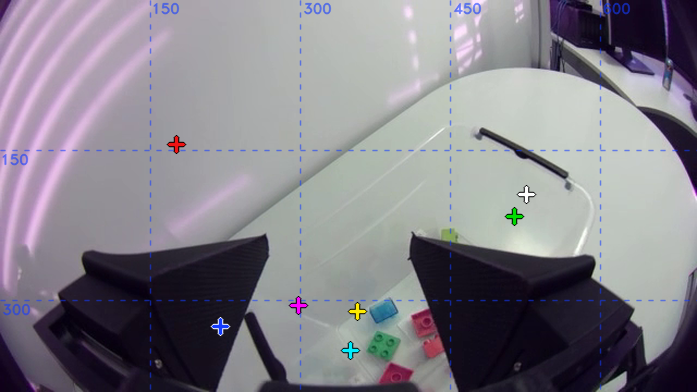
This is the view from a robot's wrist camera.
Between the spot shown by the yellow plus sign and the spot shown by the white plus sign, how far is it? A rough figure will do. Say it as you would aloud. Thirty-three centimetres
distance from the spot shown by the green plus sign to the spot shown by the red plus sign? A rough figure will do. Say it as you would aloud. Fifty-seven centimetres
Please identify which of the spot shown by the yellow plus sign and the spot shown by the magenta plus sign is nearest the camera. The spot shown by the magenta plus sign
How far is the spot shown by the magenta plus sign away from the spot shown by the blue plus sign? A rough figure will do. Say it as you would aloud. Nineteen centimetres
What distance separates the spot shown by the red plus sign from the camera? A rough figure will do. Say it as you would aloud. Thirty-six centimetres
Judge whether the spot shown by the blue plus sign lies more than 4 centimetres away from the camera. Yes
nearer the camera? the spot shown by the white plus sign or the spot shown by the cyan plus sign The spot shown by the cyan plus sign
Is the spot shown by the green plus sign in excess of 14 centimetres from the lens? Yes
